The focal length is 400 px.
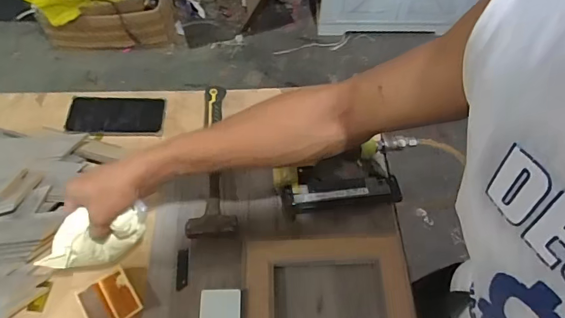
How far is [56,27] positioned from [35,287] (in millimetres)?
1539

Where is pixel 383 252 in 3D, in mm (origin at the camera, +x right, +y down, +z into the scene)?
(146, 135, 576)

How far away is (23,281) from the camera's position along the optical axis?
545 millimetres

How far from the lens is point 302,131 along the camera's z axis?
43.8cm

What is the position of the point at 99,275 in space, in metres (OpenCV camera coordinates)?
(-0.259, 0.165, 0.566)

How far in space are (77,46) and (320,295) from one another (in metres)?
1.796

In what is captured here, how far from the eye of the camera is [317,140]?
1.445ft

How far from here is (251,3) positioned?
6.681 ft

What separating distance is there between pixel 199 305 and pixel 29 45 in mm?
1901

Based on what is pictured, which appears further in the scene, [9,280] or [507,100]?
[9,280]

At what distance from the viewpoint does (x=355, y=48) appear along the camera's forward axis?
1942 millimetres

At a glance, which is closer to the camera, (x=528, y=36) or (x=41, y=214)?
(x=528, y=36)

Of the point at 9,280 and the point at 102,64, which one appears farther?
the point at 102,64

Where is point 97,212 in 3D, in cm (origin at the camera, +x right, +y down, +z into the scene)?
(-20.9, 6.0, 45.2)

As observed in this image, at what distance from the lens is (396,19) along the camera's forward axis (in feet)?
6.378

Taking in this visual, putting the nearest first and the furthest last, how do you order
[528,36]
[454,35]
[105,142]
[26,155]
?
[528,36] → [454,35] → [26,155] → [105,142]

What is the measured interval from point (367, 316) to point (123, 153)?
0.449m

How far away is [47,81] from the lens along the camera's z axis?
6.206 ft

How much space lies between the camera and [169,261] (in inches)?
22.58

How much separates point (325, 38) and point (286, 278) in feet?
5.326

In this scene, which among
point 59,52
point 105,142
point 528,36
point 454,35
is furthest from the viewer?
point 59,52

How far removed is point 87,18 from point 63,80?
350 mm

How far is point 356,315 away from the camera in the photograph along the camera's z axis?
0.538 meters
